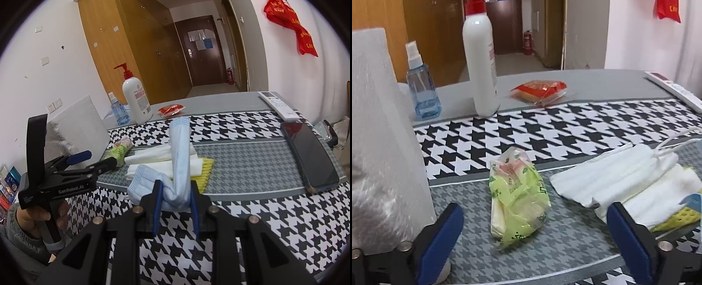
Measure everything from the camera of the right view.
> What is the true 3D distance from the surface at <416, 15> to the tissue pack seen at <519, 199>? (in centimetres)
about 155.4cm
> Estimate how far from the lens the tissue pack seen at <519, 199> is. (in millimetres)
about 135mm
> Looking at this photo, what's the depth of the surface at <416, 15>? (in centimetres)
about 106.7cm
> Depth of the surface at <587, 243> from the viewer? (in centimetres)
about 13.8cm
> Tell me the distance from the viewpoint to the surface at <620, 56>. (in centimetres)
about 117.6cm
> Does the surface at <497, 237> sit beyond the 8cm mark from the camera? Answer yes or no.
yes
